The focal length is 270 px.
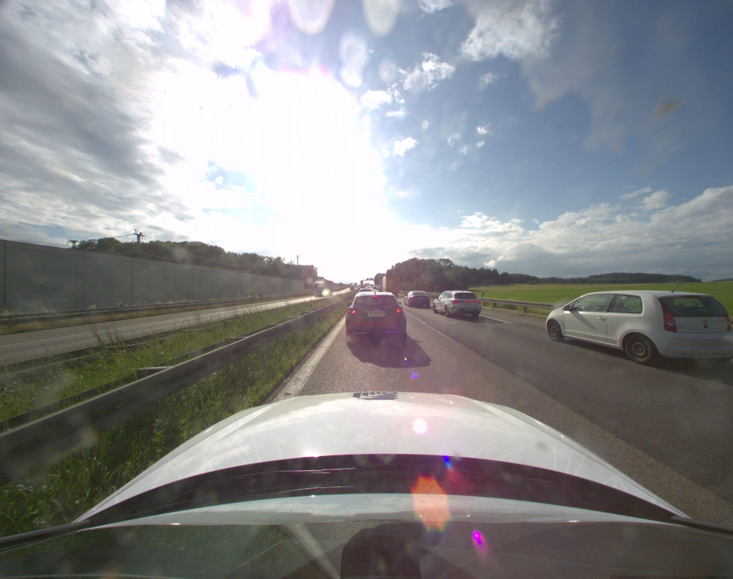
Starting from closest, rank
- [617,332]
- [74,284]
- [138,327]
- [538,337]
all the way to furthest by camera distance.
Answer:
[617,332]
[538,337]
[138,327]
[74,284]

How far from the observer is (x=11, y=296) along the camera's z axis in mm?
19098

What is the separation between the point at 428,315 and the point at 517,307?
26.0 feet

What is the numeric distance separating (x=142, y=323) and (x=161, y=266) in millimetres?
20253

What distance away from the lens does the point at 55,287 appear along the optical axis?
2180cm

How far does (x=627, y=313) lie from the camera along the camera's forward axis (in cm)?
574

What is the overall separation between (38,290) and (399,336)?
29.0 meters

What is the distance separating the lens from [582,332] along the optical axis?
6.85 meters

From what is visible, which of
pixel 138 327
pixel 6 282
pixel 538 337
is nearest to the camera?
pixel 538 337

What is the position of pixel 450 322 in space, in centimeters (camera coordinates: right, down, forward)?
(364, 156, 1260)

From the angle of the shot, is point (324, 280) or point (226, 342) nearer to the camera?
point (226, 342)

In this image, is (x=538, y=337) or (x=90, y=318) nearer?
(x=538, y=337)

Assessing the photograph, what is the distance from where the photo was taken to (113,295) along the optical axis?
26.9 metres

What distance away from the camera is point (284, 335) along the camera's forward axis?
7356 mm

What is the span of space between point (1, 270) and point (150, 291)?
42.4 feet

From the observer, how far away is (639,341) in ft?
18.1

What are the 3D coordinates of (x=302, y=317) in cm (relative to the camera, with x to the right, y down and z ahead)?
(-222, 95, 881)

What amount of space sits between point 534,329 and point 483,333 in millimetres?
2300

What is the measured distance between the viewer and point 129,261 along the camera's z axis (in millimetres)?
28801

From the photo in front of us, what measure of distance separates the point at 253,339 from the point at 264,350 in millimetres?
278

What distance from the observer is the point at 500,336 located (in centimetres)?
855

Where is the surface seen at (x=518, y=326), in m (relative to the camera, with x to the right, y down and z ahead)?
(5.81, 1.52, 10.83)

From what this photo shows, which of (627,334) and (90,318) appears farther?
(90,318)
